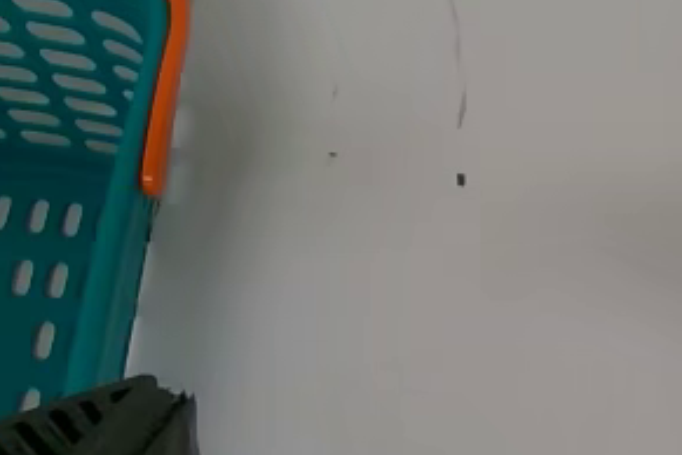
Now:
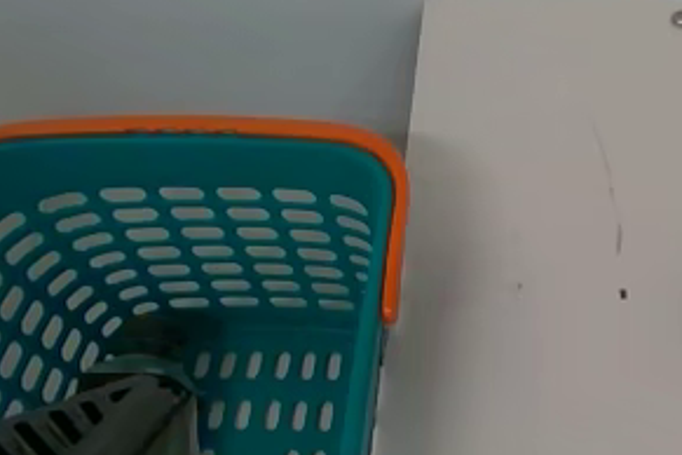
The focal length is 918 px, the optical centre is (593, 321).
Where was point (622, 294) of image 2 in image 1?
[459, 180]
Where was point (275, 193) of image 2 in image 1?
out of view
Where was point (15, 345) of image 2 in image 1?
out of view
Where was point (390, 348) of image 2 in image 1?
[161, 218]
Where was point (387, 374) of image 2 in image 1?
[156, 250]
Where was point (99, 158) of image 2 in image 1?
out of view
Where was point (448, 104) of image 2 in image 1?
out of view
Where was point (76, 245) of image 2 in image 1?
out of view
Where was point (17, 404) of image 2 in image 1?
out of view
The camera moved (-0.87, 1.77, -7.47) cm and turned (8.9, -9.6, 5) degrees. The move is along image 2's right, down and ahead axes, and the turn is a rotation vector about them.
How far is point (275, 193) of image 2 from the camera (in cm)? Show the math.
In image 1: out of view, so can't triangulate
Depth by eye ≈ 53.2 cm
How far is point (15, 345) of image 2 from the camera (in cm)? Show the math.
In image 1: out of view, so can't triangulate
Depth by eye ≈ 52.8 cm
